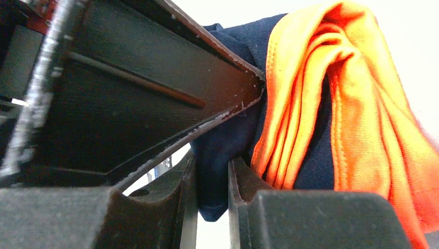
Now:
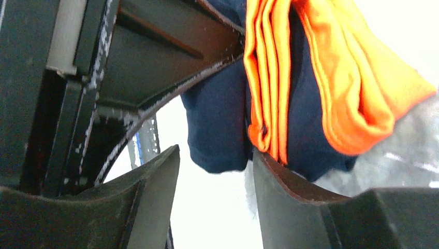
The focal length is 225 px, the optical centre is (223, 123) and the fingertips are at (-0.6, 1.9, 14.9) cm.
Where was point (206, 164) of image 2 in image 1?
[206, 213]
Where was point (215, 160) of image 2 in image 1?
[213, 209]
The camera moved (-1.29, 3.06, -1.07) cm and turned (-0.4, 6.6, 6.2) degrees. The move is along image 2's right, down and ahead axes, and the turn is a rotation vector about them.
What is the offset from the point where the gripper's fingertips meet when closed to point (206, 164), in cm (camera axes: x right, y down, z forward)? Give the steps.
Match in image 1: (206, 213)
Lens distortion: small
With the camera's turn undone = (206, 213) rotated by (0.4, -6.6, -6.2) degrees = (190, 215)
Disparity in y = 215 - 164 = 51 px
Pixels from centre = 215 - 123 = 92 px
Depth = (focal length * move down - pixels from centre * move ahead) / disparity = (225 * 3.06 - 92 * (-1.07)) / 51 = (688.5 - (-98.44)) / 51 = 786.94 / 51 = 15.4 cm
Right of the camera = (x - centre x) * depth / focal length = (206 - 223) * 15.4 / 225 = -1.2 cm
Down from the camera = (y - centre y) * depth / focal length = (164 - 123) * 15.4 / 225 = 2.8 cm
From the fingertips = (right, down, depth) - fingertips = (-1.2, 2.8, 15.4) - (-0.6, 1.9, 14.9) = (-0.6, 0.9, 0.5) cm
Would the fingertips close on that exact spot? yes
